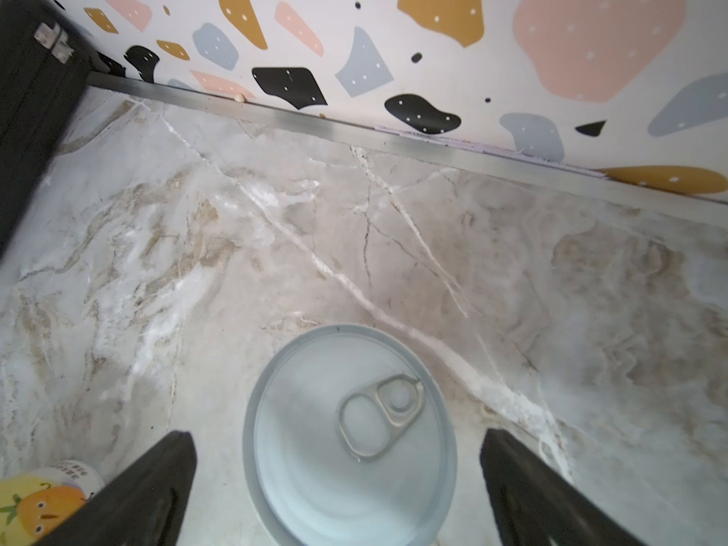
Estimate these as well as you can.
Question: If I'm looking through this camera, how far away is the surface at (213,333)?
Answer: Roughly 18.8 centimetres from the viewpoint.

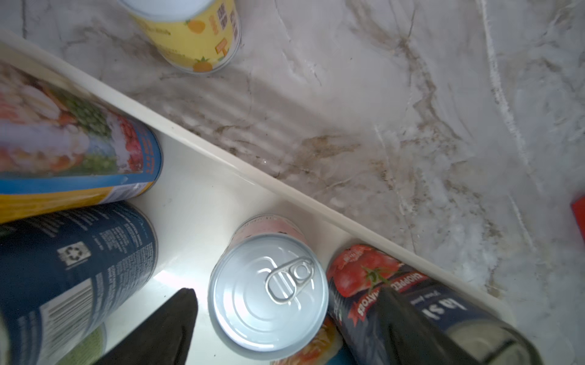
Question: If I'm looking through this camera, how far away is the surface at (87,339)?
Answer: Roughly 16.0 centimetres from the viewpoint.

